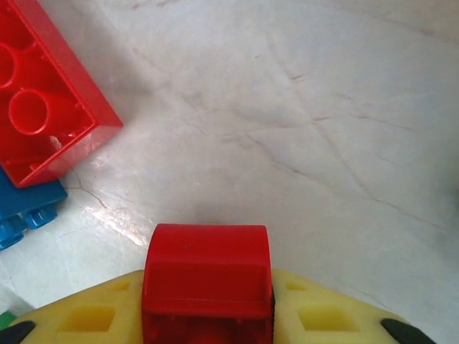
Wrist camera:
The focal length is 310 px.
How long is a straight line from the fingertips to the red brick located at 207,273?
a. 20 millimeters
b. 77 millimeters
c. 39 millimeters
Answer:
a.
